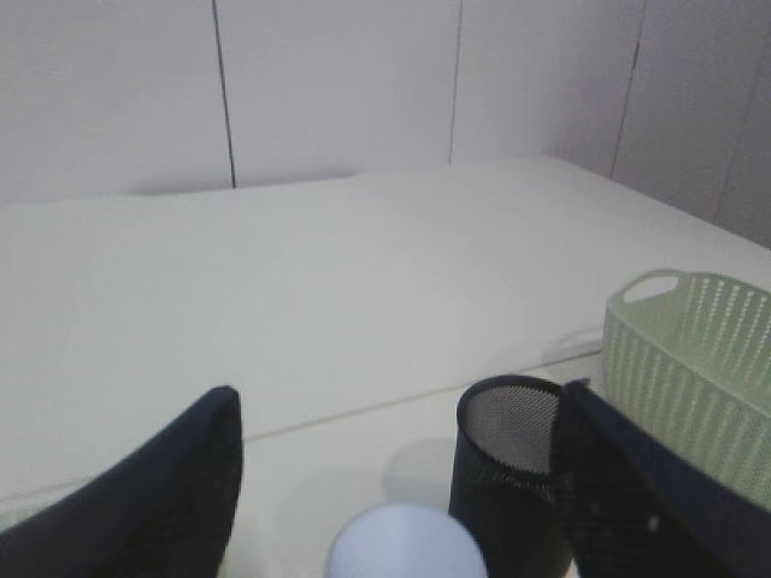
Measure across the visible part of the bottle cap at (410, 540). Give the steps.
Real size: about 3.3 cm
Opposite edges: (335, 540), (472, 540)
Size in the image = 472 - 335 = 137 px
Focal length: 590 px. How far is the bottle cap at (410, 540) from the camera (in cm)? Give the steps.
Depth = focal length * real size / size in the image = 590 * 3.3 / 137 = 14.2 cm
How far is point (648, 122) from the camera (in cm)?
114.2
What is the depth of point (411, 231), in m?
0.793
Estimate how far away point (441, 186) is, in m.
0.954
